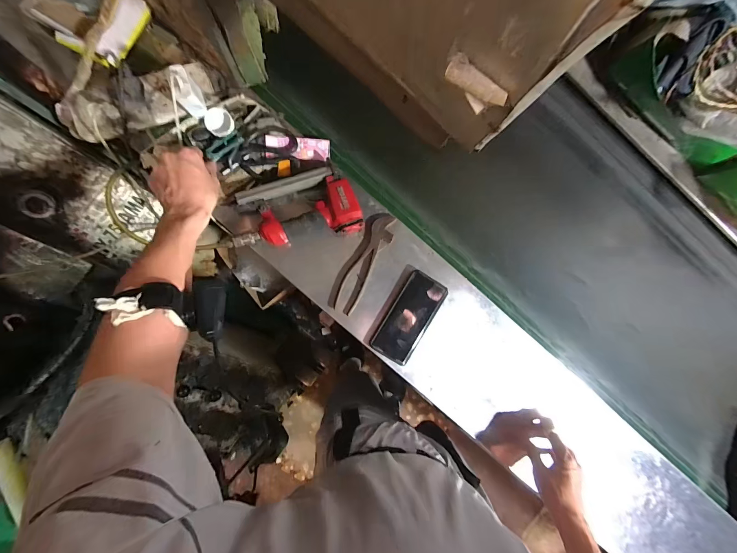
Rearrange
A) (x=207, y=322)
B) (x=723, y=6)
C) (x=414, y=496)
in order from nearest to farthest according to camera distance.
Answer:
(x=414, y=496), (x=207, y=322), (x=723, y=6)

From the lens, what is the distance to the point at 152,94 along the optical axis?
1.806 feet

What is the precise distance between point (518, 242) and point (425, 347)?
0.31 m

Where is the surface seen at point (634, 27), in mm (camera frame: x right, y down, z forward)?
(499, -468, 601)

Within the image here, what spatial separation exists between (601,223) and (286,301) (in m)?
1.15

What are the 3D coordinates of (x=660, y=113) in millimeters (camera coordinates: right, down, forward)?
(599, -334, 655)

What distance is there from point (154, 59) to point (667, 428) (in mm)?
1295

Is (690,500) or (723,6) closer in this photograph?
(723,6)

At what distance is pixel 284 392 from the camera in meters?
1.41

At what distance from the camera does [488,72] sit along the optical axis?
200mm

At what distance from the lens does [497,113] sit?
21.7 cm

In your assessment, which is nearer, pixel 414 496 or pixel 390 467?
pixel 414 496

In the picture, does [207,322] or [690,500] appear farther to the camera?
[690,500]

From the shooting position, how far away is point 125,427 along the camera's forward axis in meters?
0.25

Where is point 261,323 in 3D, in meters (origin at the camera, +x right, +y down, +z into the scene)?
(-0.456, 0.200, 1.357)

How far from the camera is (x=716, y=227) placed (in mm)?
707

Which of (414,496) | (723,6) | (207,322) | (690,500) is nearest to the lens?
(414,496)

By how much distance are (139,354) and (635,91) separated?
96.4 cm

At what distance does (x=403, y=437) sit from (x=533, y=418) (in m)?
0.29

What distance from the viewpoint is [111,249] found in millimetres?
718

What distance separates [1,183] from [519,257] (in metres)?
1.01

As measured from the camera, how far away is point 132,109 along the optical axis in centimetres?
53.8

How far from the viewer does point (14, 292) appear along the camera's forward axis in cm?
60.2
